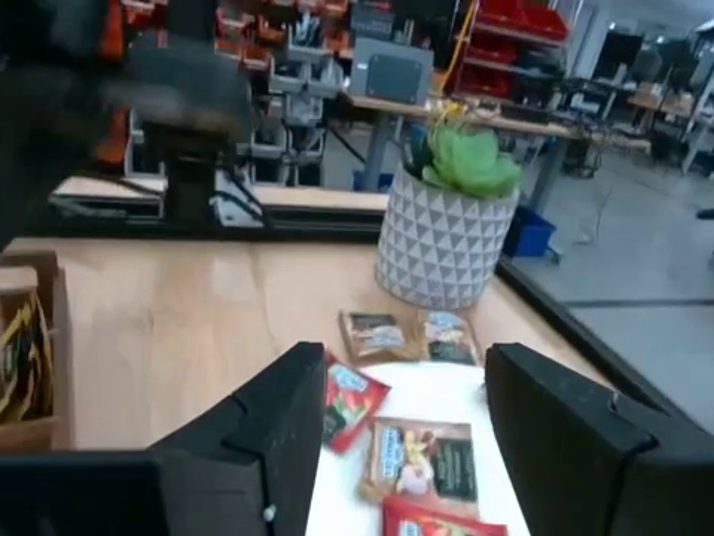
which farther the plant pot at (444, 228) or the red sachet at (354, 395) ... plant pot
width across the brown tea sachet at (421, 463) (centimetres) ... 7.1
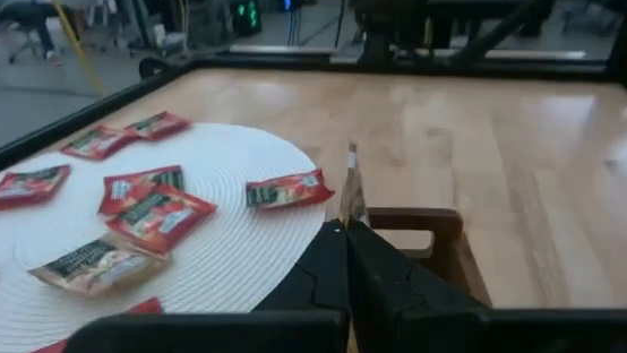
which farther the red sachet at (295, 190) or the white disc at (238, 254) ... red sachet
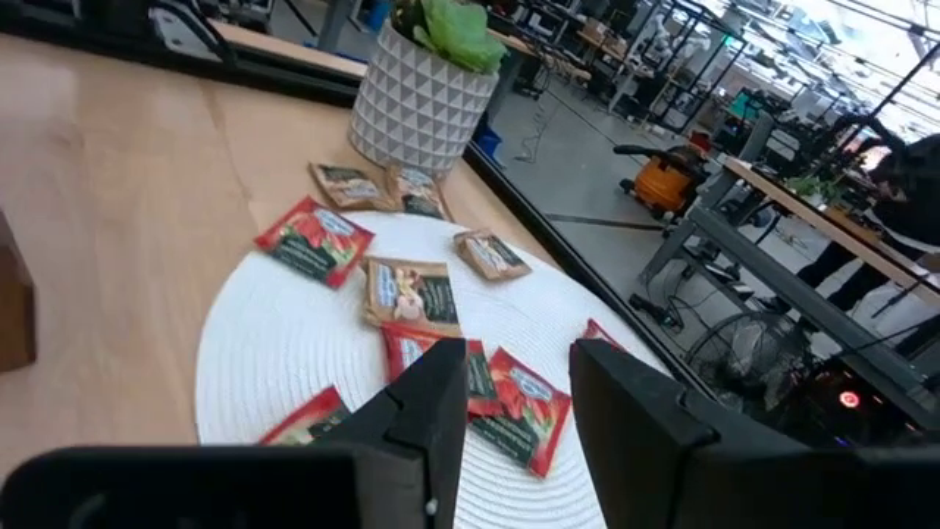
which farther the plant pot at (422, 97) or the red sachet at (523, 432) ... plant pot
